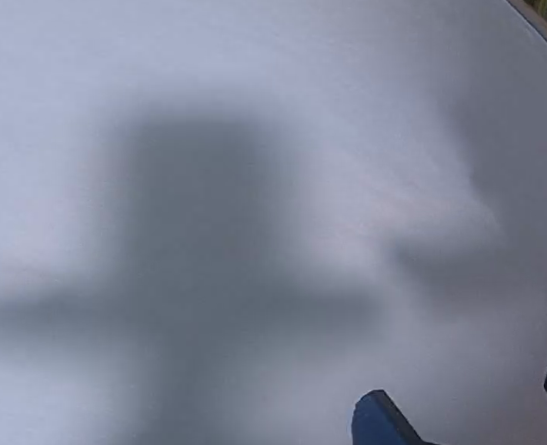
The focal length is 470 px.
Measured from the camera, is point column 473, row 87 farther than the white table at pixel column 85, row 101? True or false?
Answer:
True
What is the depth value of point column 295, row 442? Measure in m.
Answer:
0.183 m or so.
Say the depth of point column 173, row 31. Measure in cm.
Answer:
About 27.7 cm from the camera.
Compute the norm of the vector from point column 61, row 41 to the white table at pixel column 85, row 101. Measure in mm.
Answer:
That's roughly 55 mm.
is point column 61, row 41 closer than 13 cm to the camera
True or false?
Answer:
False
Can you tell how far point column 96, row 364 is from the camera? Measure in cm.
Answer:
17.6 cm from the camera.
